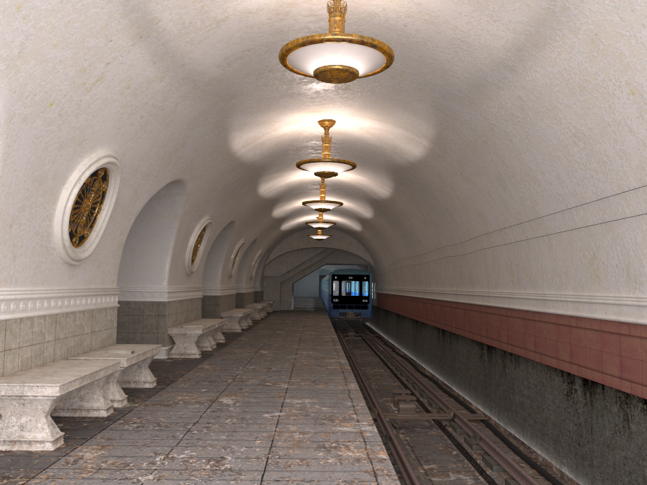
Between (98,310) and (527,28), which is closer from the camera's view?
(527,28)

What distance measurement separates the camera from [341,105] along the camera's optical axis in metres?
9.33

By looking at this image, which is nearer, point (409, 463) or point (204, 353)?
point (409, 463)

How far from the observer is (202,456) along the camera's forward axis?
4634 mm

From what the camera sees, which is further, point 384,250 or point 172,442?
point 384,250

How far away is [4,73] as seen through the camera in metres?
4.20

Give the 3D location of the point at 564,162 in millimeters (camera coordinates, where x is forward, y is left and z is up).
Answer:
(6584, -2565, 848)

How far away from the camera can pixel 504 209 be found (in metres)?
9.02

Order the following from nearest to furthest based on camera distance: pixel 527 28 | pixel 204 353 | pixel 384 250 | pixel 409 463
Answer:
pixel 527 28
pixel 409 463
pixel 204 353
pixel 384 250

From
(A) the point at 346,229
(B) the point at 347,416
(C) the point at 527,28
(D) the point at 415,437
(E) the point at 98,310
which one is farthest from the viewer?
(A) the point at 346,229

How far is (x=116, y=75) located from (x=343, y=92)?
3.90 meters

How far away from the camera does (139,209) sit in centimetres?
822

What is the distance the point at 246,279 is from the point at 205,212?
1121 cm

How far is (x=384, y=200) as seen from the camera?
53.4 ft

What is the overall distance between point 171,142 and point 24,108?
3.26m

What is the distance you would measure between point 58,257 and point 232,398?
2.44 m

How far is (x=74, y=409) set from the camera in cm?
596

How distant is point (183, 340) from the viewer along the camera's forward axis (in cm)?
1079

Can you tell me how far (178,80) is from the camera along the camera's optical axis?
653cm

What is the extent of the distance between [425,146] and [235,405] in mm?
5428

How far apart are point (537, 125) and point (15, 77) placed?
16.4 ft

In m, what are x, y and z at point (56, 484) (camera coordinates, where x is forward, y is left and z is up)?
(3.95, 1.70, -1.54)

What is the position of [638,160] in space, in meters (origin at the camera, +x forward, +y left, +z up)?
(5.30, -2.70, 0.71)
